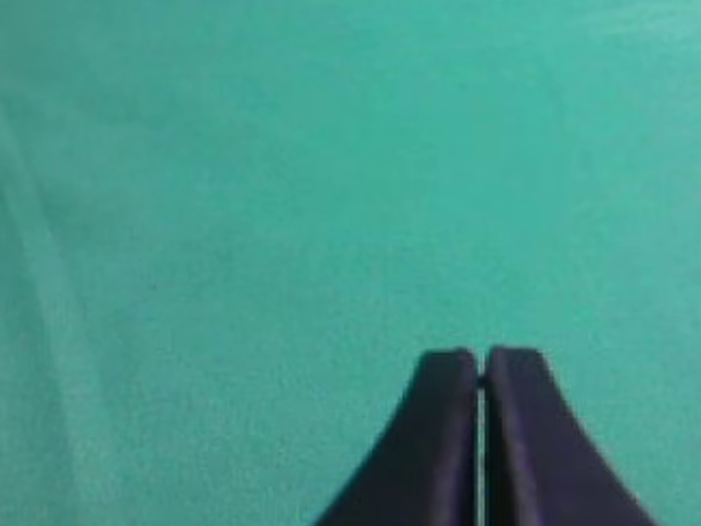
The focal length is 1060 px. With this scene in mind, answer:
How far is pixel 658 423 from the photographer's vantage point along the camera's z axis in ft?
0.860

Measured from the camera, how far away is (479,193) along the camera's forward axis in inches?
12.83

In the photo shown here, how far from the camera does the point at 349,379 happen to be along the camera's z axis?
28.5cm

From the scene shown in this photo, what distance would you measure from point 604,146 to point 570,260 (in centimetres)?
5.1

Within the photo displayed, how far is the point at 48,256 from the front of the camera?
333mm

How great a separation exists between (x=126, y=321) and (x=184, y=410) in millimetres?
38

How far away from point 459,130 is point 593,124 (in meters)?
0.044

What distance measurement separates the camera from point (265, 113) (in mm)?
366

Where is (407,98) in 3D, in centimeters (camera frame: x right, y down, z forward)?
(1.9, -5.6, 36.3)

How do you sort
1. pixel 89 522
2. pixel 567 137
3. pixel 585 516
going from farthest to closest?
pixel 567 137 > pixel 89 522 > pixel 585 516

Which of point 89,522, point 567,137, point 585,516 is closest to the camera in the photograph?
point 585,516

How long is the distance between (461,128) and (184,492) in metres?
0.146

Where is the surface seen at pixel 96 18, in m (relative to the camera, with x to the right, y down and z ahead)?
(-0.097, -0.094, 0.416)

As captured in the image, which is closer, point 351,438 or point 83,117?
point 351,438

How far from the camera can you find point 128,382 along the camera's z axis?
29.7 centimetres

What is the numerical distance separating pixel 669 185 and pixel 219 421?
0.488 ft

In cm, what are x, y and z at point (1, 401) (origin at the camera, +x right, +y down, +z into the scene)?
(-9.1, 3.5, 29.8)

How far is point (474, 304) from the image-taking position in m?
0.296

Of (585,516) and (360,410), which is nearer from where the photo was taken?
(585,516)

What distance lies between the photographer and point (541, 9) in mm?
387

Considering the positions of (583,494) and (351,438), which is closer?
(583,494)

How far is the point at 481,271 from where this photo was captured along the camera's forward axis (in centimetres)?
30.4

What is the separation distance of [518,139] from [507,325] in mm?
77
